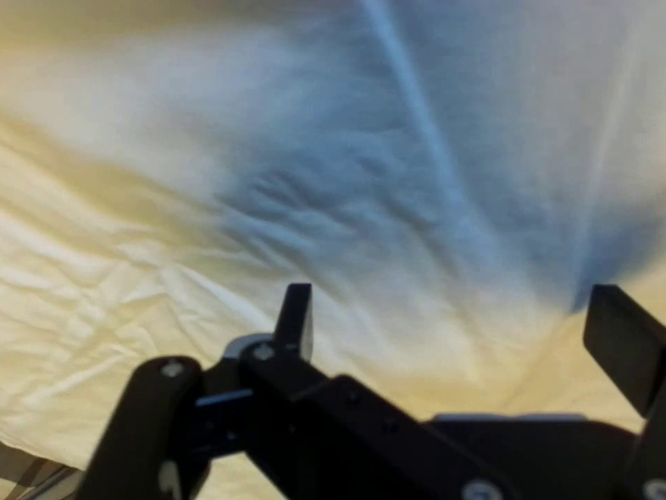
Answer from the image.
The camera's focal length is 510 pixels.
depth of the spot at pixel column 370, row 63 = 14.5 cm.
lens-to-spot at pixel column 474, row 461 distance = 7.4 cm.
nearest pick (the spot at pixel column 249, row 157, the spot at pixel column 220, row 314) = The spot at pixel column 249, row 157.
